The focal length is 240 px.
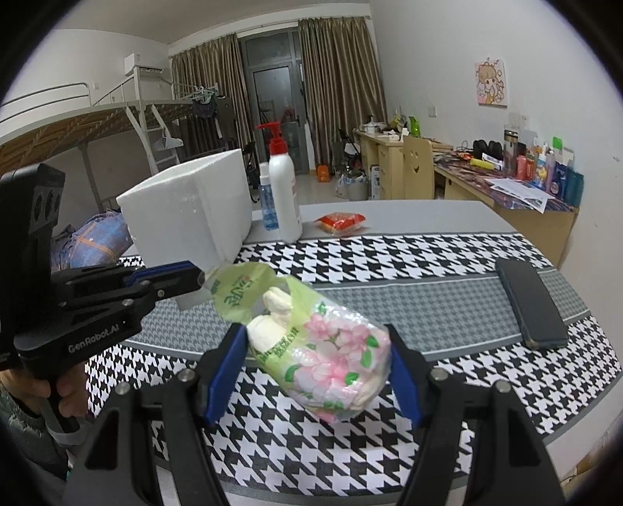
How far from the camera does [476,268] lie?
0.288 m

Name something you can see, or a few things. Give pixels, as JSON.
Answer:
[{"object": "dark flat case", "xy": [532, 308]}]

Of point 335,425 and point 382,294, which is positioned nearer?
point 335,425

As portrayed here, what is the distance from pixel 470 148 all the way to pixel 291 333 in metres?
1.811

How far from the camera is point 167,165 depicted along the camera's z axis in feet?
7.411

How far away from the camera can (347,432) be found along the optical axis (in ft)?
0.496

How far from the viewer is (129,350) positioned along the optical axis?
22.9cm

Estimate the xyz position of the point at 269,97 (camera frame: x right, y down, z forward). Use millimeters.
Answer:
(-690, -2706, 3125)

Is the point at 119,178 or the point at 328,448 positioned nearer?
the point at 328,448

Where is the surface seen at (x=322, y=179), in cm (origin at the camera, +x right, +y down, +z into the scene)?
(15.9, -123.6, 329.4)

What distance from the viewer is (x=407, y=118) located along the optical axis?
2256 millimetres

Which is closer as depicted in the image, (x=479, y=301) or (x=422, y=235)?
(x=479, y=301)

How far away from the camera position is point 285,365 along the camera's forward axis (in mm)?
99

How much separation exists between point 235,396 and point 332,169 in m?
3.658

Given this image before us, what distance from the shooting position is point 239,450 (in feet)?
0.463

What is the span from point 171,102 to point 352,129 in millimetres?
2618

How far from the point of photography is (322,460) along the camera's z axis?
0.133 metres

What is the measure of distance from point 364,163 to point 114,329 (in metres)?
2.932
